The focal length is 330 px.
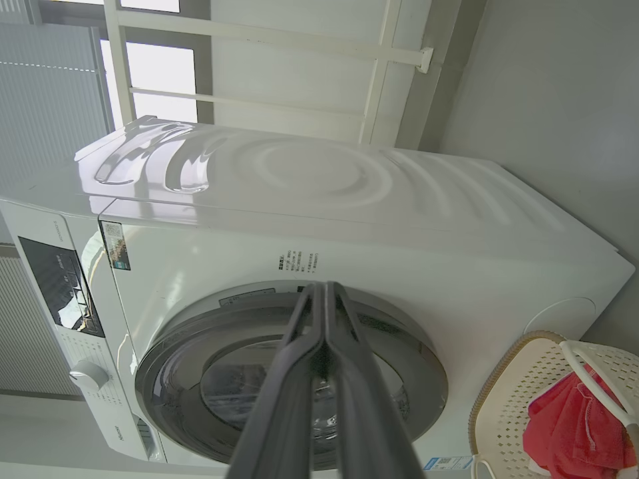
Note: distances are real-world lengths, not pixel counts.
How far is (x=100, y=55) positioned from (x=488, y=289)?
159.2cm

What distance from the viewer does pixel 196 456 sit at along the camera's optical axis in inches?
24.49

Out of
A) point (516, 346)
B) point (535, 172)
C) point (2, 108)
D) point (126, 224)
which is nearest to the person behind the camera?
point (126, 224)

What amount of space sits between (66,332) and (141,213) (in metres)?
0.240

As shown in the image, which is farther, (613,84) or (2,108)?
(2,108)

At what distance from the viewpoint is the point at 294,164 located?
58.5 centimetres

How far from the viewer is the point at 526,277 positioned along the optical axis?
0.423 metres

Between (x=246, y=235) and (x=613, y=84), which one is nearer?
(x=246, y=235)

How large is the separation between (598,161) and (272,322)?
581mm

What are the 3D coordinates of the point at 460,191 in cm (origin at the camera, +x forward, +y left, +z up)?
(58.9, -24.9, 8.5)

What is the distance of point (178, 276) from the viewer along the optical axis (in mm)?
398

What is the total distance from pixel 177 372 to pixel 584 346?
54.5cm

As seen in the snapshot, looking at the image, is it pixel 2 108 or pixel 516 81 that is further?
pixel 2 108

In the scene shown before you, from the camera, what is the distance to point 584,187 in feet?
1.846

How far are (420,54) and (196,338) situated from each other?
114.2 cm

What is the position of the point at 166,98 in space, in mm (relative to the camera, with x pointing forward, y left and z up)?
(1347, 620, 569)

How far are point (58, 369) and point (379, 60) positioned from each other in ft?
8.492

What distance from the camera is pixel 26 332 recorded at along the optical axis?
190.8 cm

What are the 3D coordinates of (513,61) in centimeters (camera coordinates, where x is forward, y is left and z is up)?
(79.5, -45.5, 41.9)

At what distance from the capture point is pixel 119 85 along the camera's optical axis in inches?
45.06

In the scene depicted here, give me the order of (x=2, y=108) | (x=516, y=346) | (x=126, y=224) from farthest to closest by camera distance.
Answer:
(x=2, y=108)
(x=516, y=346)
(x=126, y=224)

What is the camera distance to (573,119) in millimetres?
603

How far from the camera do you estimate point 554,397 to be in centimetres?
45.1
